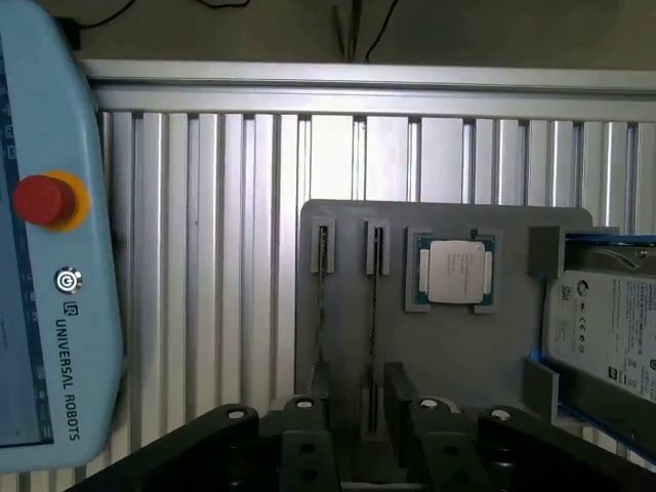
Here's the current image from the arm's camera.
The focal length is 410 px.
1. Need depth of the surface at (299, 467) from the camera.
3.1in.
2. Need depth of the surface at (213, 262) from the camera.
11.3in.
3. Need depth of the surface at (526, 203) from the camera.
11.5in.
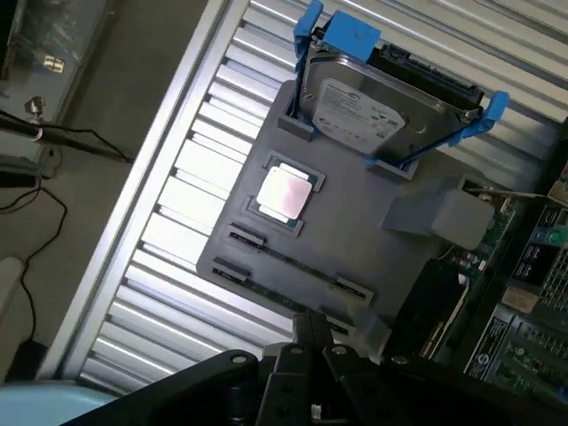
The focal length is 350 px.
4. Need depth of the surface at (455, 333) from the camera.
13.3in.
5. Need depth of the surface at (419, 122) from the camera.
8.5in.
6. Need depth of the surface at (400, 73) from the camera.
7.4in.
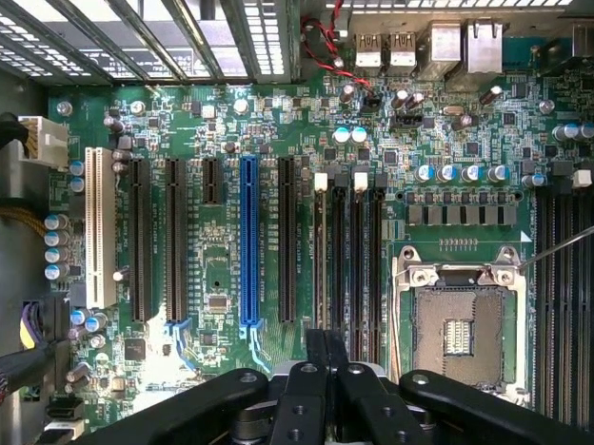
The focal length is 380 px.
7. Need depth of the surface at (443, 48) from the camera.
7.1in.
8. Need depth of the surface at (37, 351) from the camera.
6.2in.
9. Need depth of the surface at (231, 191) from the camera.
8.3in.
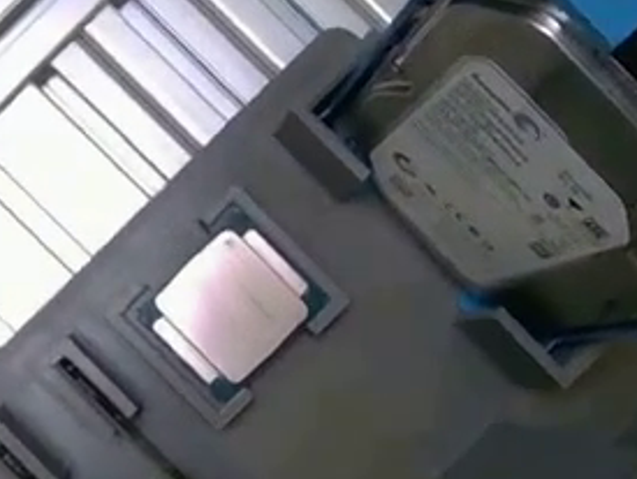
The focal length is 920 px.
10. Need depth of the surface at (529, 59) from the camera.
8.4in.
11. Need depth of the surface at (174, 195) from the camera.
12.9in.
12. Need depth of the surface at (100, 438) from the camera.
12.2in.
